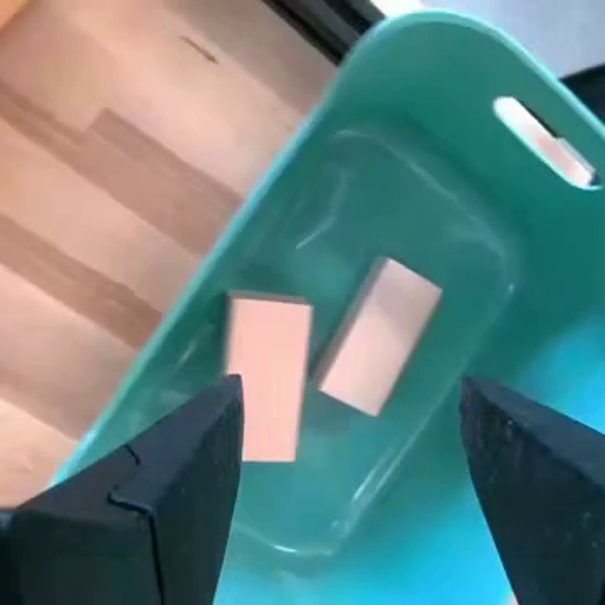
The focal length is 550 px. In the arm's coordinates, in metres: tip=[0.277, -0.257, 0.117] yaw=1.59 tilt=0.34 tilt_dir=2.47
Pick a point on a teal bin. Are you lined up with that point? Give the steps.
Teal bin: pixel (599, 303)
Spot straight below the gripper: (278, 329)
Gap right in the picture ≈ 0.124 m
Gap up in the picture ≈ 0.009 m
Picture right, in the arm's axes = (cos(yaw), sin(yaw)) = (cos(1.59), sin(1.59)) = (-0.019, 1.000)
Picture up, in the arm's axes = (-sin(yaw), cos(yaw)) = (-1.000, -0.019)
Move = gap right × picture right + gap up × picture up = 0.124 × (-0.019, 1.000) + 0.009 × (-1.000, -0.019) = (-0.011, 0.124) m
Target = tip + move = (0.277, -0.257) + (-0.011, 0.124) = (0.266, -0.133) m
Distance to move = √((-0.011)² + 0.124²) = 0.124 m
Lined up (within 0.02 m)? 0.124 ≥ 0.02, so no
